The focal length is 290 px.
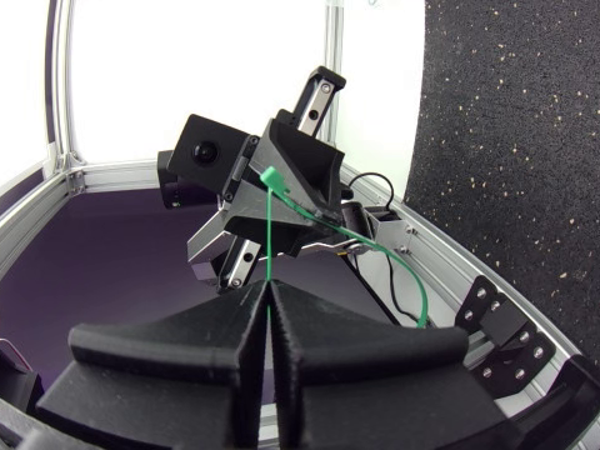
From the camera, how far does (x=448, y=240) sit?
40.3 centimetres

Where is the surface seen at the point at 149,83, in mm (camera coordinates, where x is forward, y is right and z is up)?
(590, -381, 365)

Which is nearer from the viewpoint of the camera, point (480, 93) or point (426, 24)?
point (480, 93)

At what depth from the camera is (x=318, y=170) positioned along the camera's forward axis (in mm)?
161

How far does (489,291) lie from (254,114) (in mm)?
677

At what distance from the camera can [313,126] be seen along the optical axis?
0.167 m

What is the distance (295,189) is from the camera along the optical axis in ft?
0.353

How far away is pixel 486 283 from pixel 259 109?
0.667 metres

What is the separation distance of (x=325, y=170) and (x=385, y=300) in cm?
51.4

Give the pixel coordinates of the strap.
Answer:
(268, 231)

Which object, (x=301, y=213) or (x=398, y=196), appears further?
(x=398, y=196)

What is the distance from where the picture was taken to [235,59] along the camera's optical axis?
0.635m

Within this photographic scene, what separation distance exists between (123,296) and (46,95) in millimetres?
631

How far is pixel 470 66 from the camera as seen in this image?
306mm

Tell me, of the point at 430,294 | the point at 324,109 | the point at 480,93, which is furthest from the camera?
the point at 430,294

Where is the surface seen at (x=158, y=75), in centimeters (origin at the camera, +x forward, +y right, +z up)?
(58.9, -35.7, 38.3)

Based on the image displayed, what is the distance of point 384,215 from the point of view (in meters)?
0.484

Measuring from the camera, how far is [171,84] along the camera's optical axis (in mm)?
613
